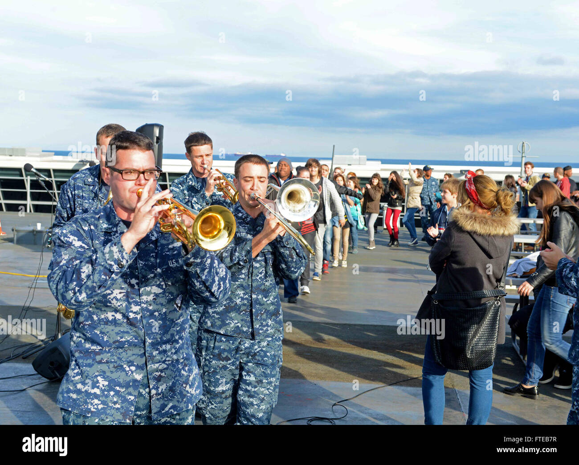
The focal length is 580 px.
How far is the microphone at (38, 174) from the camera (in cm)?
696.5
